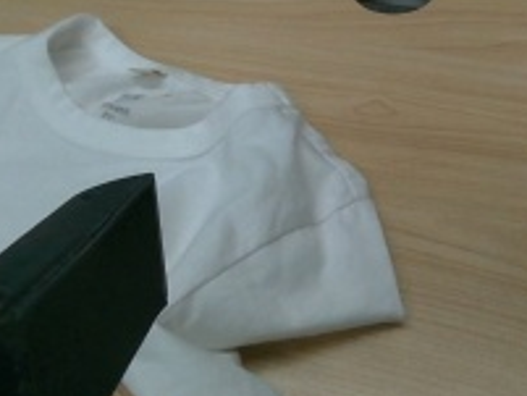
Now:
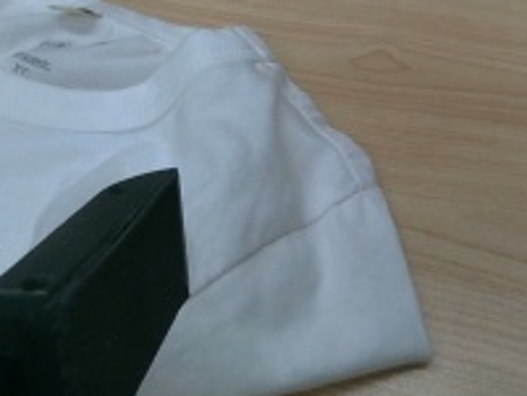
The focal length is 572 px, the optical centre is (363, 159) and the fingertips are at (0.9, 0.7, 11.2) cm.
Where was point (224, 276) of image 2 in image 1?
[256, 252]
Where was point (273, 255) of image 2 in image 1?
[292, 241]
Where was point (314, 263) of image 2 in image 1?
[321, 249]
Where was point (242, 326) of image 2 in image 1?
[268, 287]
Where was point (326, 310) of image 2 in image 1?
[328, 281]
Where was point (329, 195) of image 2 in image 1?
[333, 202]
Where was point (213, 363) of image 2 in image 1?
[247, 309]
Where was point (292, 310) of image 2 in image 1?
[304, 279]
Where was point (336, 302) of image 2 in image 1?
[336, 276]
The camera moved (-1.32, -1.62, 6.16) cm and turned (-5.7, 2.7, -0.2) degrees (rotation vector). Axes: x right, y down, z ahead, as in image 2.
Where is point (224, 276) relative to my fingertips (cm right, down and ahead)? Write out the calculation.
In image 1: (256, 252)
Lens distortion: small
Corrected for the turn = (256, 252) rotated by (5.7, -2.7, 0.2) degrees = (229, 195)
Parallax in y = 195 - 276 = -81 px
Pixels from centre = 195 - 159 = 36 px
Depth = (focal length * move down - pixels from centre * move ahead) / parallax = (572 * (-1.62) - 36 * 6.16) / (-81) = (-926.64 - 221.76) / (-81) = -1148.4 / (-81) = 14.2 cm
Right of the camera = (x - centre x) * depth / focal length = (224 - 363) * 14.2 / 572 = -3.5 cm
Down from the camera = (y - centre y) * depth / focal length = (276 - 159) * 14.2 / 572 = 2.9 cm
Offset = (right, down, depth) - fingertips = (-3.5, 2.9, 14.2) - (0.9, 0.7, 11.2) = (-4.4, 2.2, 3.0) cm
Would closing now pinch that exact spot? no
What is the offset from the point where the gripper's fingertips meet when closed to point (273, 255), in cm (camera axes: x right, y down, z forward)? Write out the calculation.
In image 1: (292, 241)
Lens distortion: small
Corrected for the turn = (292, 241) rotated by (5.7, -2.7, 0.2) degrees = (265, 184)
Parallax in y = 184 - 255 = -71 px
Pixels from centre = 184 - 159 = 25 px
Depth = (focal length * move down - pixels from centre * move ahead) / parallax = (572 * (-1.62) - 25 * 6.16) / (-71) = (-926.64 - 154) / (-71) = -1080.64 / (-71) = 15.2 cm
Right of the camera = (x - centre x) * depth / focal length = (273 - 363) * 15.2 / 572 = -2.4 cm
Down from the camera = (y - centre y) * depth / focal length = (255 - 159) * 15.2 / 572 = 2.6 cm
Offset = (right, down, depth) - fingertips = (-2.4, 2.6, 15.2) - (0.9, 0.7, 11.2) = (-3.3, 1.9, 4.0) cm
Would closing now pinch that exact spot? no
